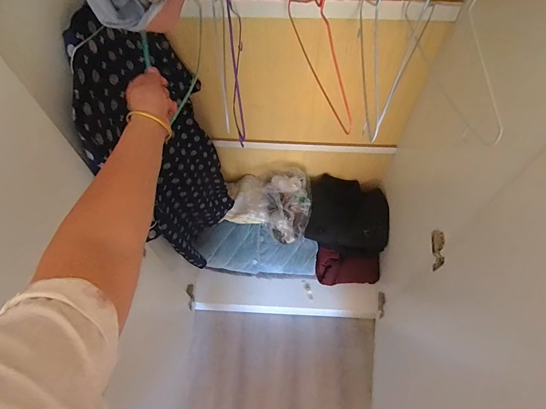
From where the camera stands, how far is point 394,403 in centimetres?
92.0

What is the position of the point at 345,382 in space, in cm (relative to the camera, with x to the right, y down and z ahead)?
(27.8, 68.6, 116.1)

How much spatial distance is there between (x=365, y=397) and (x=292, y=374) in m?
0.281

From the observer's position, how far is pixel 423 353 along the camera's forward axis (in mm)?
879

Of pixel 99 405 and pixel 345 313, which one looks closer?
pixel 99 405

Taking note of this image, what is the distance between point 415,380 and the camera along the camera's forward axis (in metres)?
0.878

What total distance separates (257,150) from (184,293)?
603mm

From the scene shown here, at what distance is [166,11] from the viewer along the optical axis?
0.387 metres

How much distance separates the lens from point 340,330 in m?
1.247

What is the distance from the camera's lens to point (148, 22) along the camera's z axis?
0.395 metres

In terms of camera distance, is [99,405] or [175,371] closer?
[99,405]

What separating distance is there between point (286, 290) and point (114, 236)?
108.2cm

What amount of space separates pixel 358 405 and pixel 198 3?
137.8cm

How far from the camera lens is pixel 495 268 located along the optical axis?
0.740 meters

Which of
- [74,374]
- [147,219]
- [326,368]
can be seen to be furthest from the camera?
[326,368]

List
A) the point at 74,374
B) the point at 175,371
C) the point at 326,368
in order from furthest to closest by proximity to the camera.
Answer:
the point at 326,368, the point at 175,371, the point at 74,374

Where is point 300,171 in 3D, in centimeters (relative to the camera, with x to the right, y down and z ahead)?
(10.6, -12.5, 115.2)

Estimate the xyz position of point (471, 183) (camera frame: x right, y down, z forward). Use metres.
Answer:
(0.434, -0.046, 0.663)

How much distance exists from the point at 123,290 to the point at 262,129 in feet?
2.826

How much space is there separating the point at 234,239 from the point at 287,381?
0.614m

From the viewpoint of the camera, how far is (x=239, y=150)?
115.4 centimetres

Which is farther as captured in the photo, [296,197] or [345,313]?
[345,313]

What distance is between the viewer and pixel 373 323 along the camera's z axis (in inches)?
47.61
